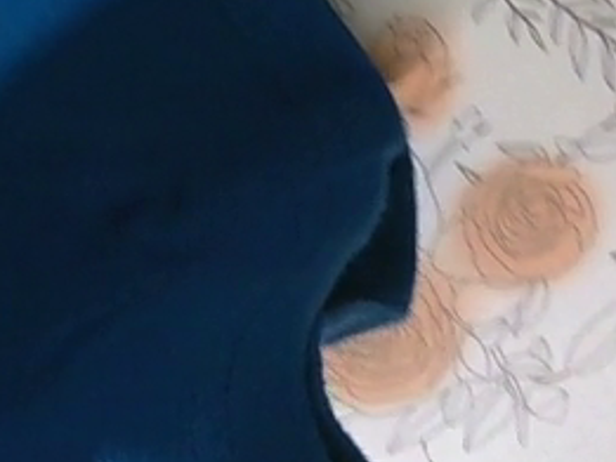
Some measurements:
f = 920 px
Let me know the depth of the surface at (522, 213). The distance between the lens and the surface at (522, 213) is 18.5 centimeters.
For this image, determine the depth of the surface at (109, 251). The distance from the camera to the surface at (109, 251) comes out to 20.3 centimeters.
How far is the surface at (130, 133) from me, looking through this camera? From where the picture was taken, the surface at (130, 133) is about 19.5 centimeters away.
